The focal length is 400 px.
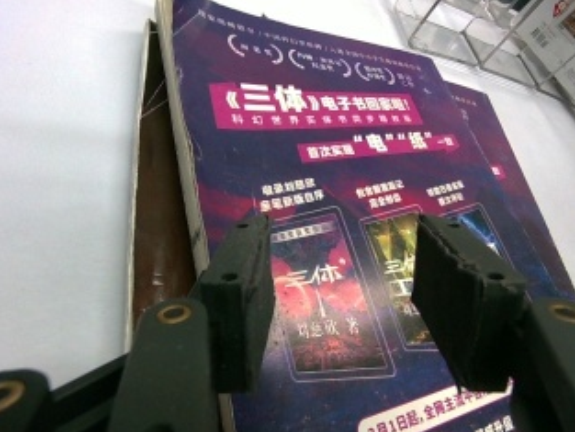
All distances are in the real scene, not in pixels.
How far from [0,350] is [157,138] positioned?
0.091 metres

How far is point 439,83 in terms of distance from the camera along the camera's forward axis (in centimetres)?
26.4

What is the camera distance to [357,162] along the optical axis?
7.48 inches

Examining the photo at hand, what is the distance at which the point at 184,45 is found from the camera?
0.178 meters

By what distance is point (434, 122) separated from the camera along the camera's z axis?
0.236m

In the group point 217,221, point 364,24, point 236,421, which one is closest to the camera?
point 236,421

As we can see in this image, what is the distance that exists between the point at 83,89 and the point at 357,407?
16.7 cm

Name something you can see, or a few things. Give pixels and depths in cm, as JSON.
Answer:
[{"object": "top purple cover", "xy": [337, 170], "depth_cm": 18.3}]

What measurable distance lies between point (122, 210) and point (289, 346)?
0.081 meters

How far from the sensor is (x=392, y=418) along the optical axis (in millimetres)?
133

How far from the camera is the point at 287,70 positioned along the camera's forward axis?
0.665 ft

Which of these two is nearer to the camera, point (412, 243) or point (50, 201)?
point (50, 201)

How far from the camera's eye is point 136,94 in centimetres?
18.2

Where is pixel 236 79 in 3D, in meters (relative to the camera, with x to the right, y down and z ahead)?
(-0.023, -0.062, 0.183)

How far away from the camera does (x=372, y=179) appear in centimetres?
18.9

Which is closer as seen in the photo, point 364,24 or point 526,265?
point 526,265

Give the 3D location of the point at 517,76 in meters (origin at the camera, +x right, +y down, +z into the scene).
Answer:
(0.219, -0.133, 0.364)

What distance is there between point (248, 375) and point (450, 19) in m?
0.403
